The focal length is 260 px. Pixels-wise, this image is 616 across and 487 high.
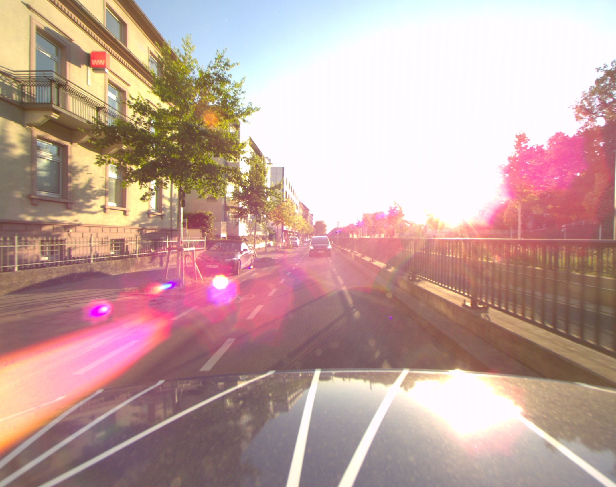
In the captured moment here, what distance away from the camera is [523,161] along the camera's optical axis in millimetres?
11112

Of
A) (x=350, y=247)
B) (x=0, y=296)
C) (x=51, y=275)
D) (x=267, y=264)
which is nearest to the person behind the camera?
(x=0, y=296)

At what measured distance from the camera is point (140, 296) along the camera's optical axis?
7218mm

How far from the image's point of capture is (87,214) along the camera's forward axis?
1094cm

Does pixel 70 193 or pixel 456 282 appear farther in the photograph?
pixel 70 193

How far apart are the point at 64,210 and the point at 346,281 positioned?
10.7 metres

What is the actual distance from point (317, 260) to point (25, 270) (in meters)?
13.1

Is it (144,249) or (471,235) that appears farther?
(471,235)

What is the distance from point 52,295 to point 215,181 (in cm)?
505

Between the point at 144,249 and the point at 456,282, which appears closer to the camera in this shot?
the point at 456,282

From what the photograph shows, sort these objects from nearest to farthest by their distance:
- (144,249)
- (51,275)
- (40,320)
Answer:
1. (40,320)
2. (51,275)
3. (144,249)

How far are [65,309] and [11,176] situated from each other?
5.62 metres

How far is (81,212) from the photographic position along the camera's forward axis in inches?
419

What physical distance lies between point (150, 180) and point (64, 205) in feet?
17.7

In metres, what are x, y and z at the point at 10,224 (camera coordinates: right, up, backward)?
(-9.05, 0.60, -8.34)

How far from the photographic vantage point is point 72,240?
1031 centimetres

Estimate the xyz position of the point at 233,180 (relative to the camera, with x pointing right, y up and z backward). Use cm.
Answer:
(-229, 197, -821)

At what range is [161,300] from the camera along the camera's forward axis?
680cm

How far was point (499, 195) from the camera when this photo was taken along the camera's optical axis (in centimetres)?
1185

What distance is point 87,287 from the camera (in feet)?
26.9

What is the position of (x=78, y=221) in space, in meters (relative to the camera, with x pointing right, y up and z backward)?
(-8.90, 0.86, -10.55)

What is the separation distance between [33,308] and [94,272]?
10.6 ft

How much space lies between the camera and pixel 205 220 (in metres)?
21.2
